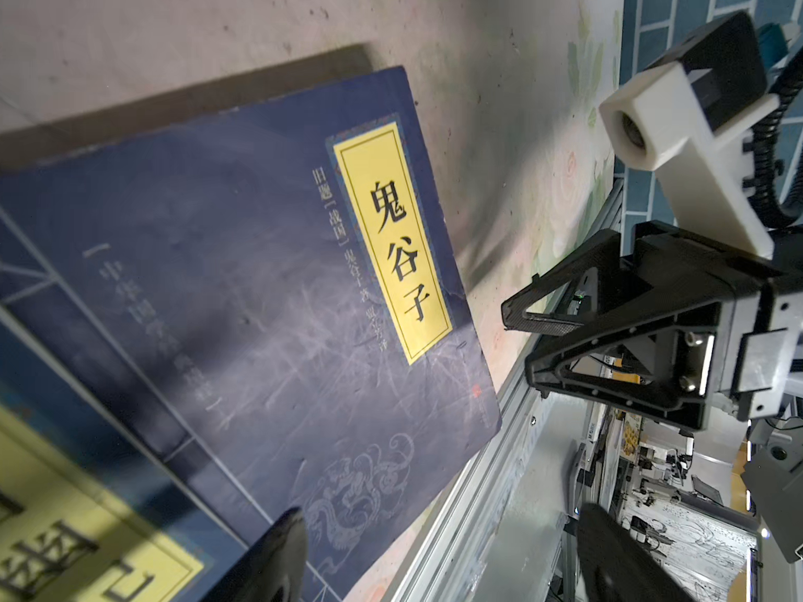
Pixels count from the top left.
The longest measurement of the yellow label located at (368, 154) is around 87 mm.
